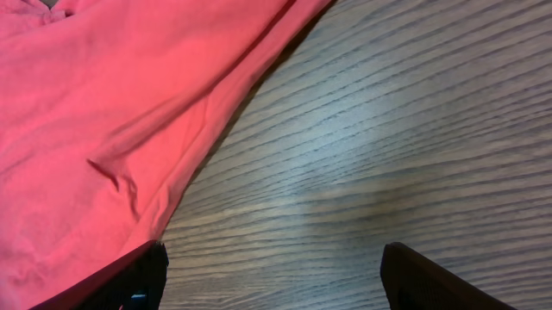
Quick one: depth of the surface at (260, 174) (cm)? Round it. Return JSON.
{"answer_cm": 23}

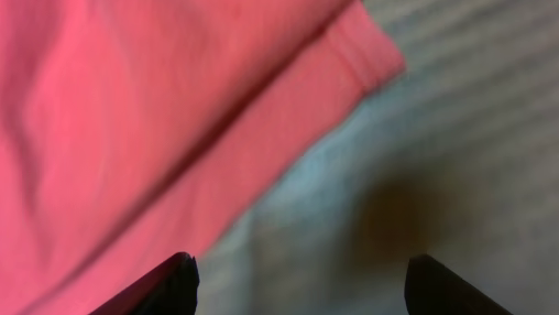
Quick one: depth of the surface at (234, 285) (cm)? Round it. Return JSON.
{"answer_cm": 14}

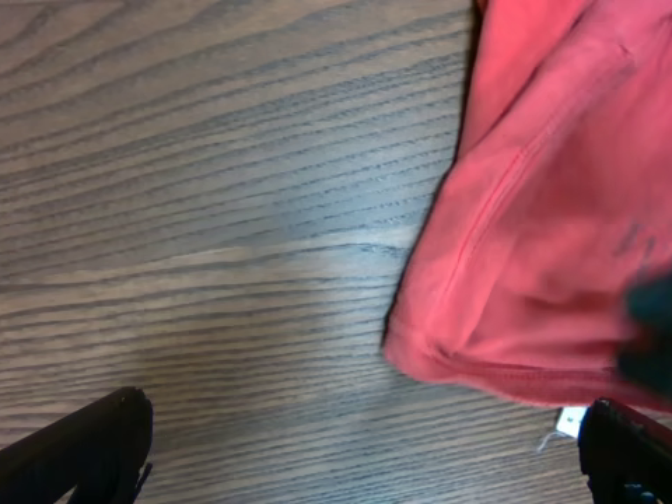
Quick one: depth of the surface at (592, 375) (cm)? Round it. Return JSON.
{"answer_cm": 21}

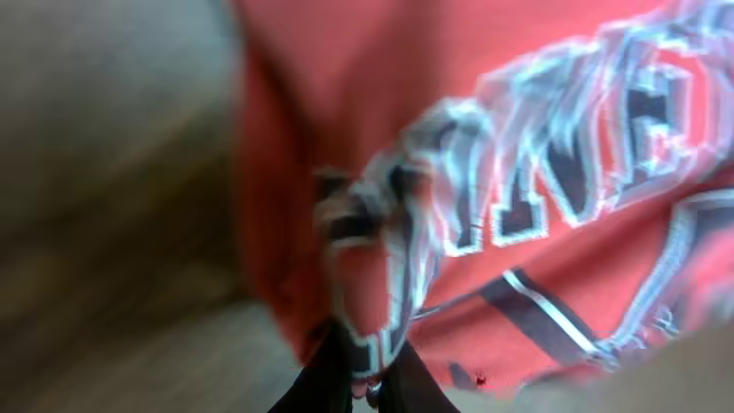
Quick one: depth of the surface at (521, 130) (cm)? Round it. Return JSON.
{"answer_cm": 12}

